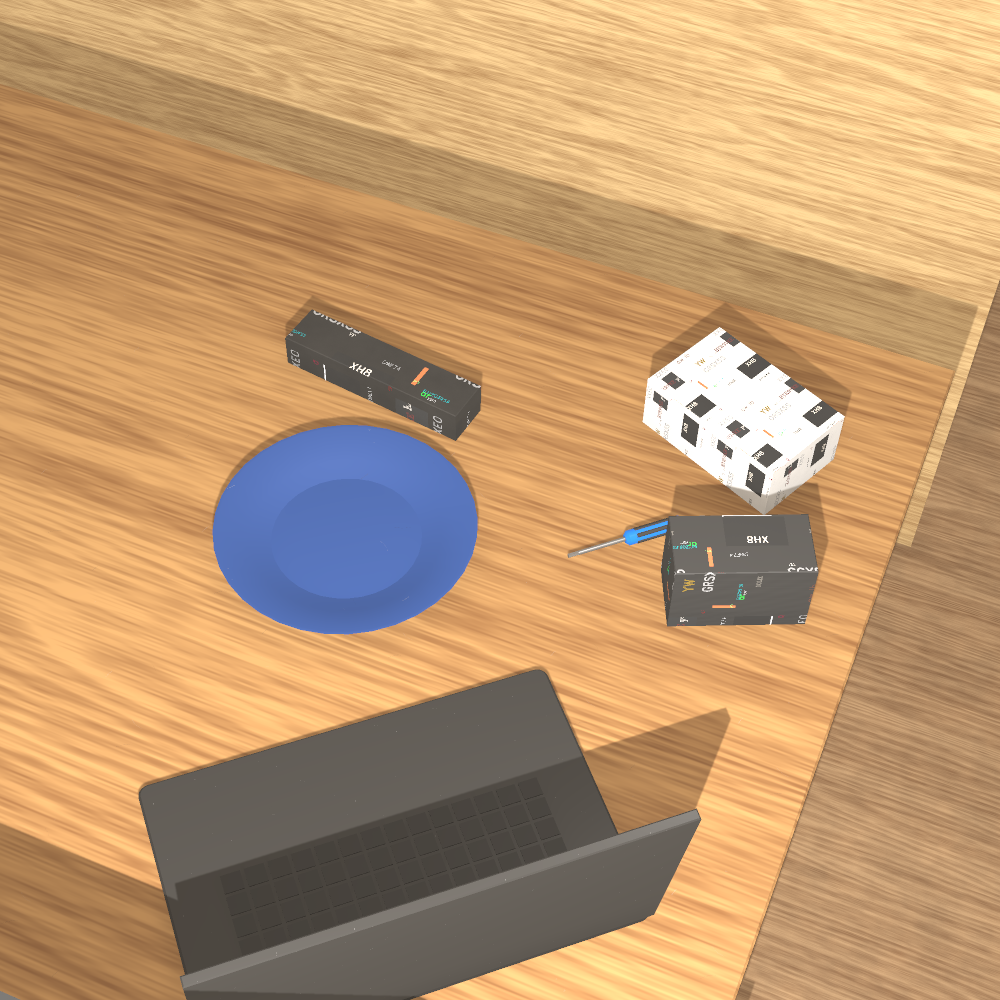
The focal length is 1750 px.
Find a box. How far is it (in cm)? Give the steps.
Location: (384, 374)
Endpoints: (292, 331), (475, 416)
Apparent span = √((475 − 292)² + (416 − 331)²) = 202 px
Actual span ≈ 19.9 cm
Distance = focal length × actual span ÷ apparent span = 1750 × 19.9 ÷ 202 = 172.4 cm
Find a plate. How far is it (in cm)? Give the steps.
Location: (345, 529)
Endpoints: (213, 529), (476, 529)
Apparent span = 476 − 213 = 263 px
Actual span ≈ 23.5 cm
Distance = focal length × actual span ÷ apparent span = 1750 × 23.5 ÷ 263 = 156.4 cm
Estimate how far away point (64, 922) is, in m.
1.35
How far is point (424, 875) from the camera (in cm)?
136.3
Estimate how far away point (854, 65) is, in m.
1.90
